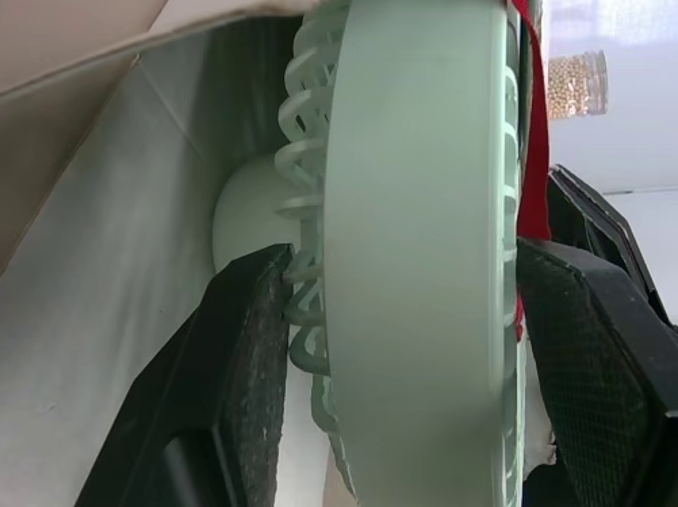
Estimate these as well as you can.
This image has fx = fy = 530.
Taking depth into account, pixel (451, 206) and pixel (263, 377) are 4 centimetres apart.
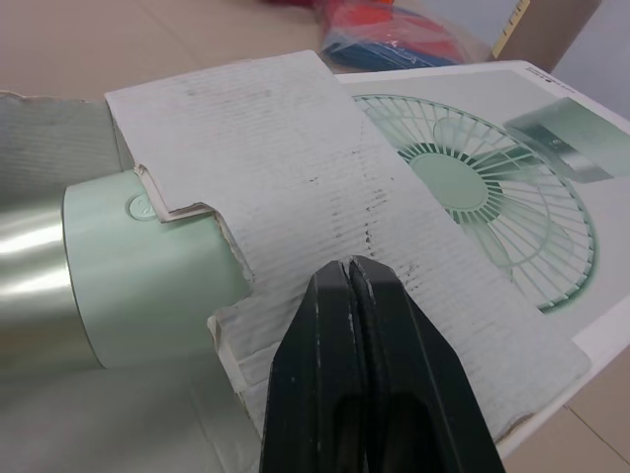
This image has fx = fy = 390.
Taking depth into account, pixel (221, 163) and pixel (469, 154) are 11 centimetres apart.
